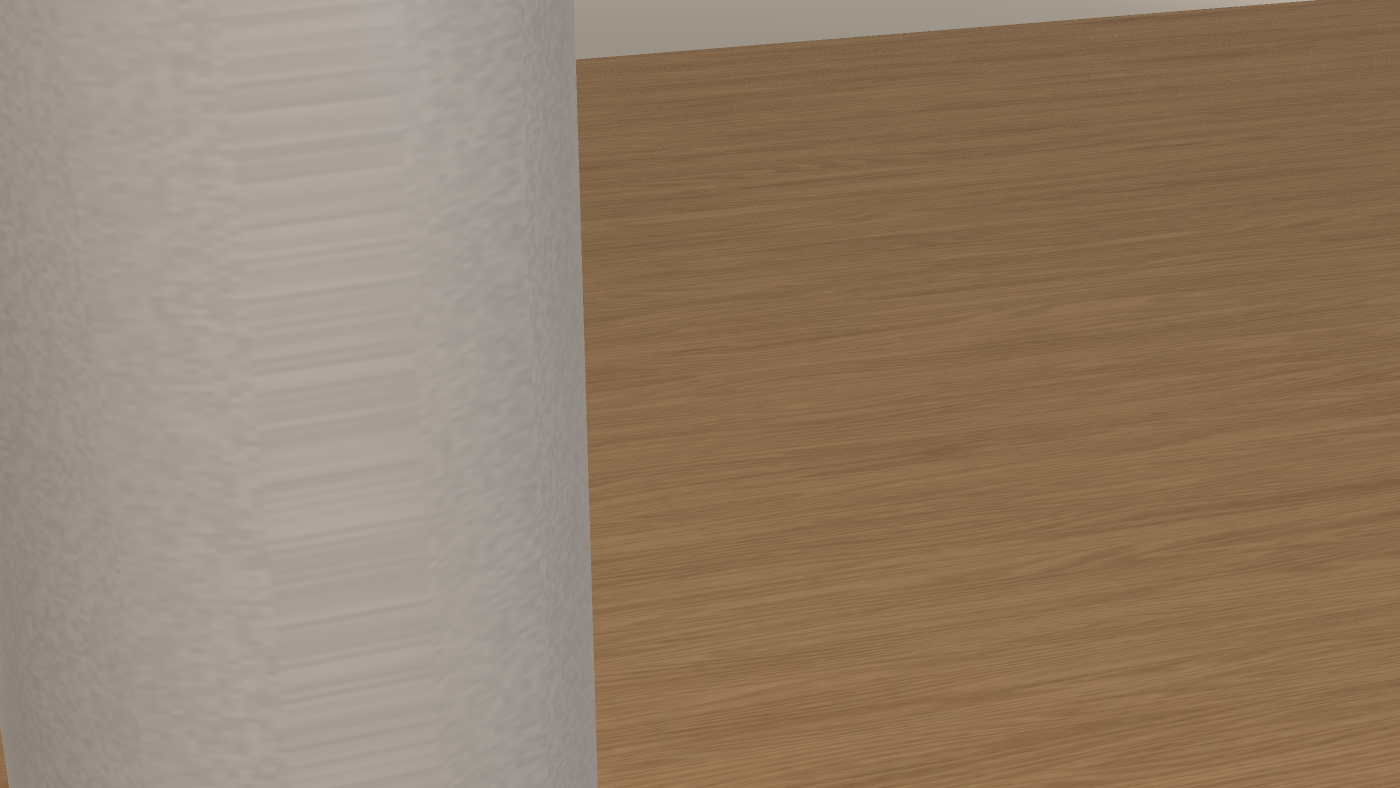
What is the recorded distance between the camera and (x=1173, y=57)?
16.517 feet

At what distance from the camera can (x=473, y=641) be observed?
30.5cm

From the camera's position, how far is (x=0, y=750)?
2478mm

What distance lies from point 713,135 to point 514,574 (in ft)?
13.871

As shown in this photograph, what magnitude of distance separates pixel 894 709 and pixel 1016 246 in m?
1.511

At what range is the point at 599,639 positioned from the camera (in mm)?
2699

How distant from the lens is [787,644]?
269.0cm

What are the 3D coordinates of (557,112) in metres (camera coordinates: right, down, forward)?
(-0.017, -0.034, 0.297)

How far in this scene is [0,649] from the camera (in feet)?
1.040

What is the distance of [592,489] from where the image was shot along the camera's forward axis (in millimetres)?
3065

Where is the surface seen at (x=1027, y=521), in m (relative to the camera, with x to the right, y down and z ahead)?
(0.392, 0.153, 2.982)

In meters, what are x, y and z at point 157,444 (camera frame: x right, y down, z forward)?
(-0.062, 0.006, 0.283)

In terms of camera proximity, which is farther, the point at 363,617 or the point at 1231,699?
the point at 1231,699

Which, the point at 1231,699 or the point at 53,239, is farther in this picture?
the point at 1231,699

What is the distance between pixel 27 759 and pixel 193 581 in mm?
47

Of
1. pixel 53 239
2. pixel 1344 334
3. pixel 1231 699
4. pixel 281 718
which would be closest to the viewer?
pixel 53 239

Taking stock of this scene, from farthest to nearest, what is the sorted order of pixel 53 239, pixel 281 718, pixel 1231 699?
1. pixel 1231 699
2. pixel 281 718
3. pixel 53 239

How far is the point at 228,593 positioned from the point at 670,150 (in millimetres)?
4152

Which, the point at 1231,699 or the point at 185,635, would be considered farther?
the point at 1231,699

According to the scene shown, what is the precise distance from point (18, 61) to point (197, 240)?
2.7 cm

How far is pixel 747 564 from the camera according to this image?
2.871 metres

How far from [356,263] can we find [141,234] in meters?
0.024

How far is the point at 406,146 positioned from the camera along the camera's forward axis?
27.5cm
